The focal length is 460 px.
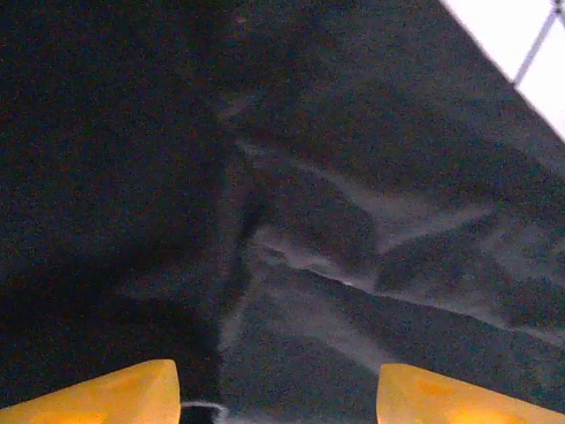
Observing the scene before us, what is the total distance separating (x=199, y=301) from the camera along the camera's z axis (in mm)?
164

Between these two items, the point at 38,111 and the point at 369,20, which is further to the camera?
the point at 369,20

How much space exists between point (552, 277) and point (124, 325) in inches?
12.10

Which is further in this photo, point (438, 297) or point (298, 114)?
point (438, 297)

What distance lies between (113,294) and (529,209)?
10.22 inches

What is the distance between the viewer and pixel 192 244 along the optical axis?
0.519 ft

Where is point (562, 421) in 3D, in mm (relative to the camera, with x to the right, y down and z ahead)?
(42, 31, 68)

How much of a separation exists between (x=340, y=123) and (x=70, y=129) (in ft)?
0.352

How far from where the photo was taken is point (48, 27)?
132 mm

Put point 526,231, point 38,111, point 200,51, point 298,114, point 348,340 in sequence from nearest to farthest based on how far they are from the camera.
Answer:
1. point 38,111
2. point 200,51
3. point 298,114
4. point 348,340
5. point 526,231

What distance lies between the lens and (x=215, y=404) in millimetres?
152

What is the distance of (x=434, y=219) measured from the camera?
24.1cm

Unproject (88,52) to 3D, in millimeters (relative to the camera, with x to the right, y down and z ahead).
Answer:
(-60, -49, 138)

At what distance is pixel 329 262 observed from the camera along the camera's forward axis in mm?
198

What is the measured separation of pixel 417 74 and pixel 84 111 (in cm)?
15.1

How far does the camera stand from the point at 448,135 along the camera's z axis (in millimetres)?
236

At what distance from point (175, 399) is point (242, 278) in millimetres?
81

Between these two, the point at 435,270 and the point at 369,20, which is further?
the point at 435,270

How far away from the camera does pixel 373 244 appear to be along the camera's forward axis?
220 millimetres

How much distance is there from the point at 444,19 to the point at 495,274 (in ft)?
0.515

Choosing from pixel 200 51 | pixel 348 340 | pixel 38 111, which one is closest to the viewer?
pixel 38 111

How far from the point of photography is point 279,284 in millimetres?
198

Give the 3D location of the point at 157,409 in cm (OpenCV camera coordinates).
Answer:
(-2.2, 3.4, 7.7)
